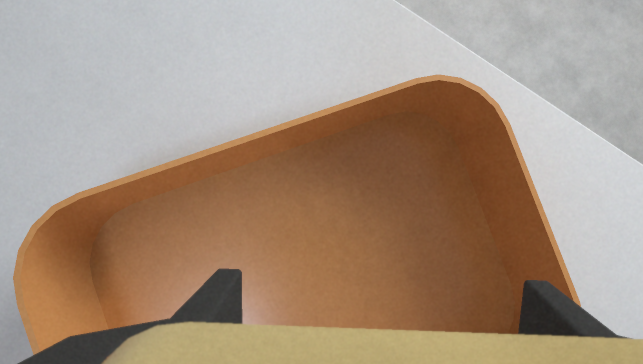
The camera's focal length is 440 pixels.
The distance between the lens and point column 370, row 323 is 28 centimetres.
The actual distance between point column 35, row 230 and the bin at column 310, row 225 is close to 14 centimetres.
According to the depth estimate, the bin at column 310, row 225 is 28 centimetres from the camera.
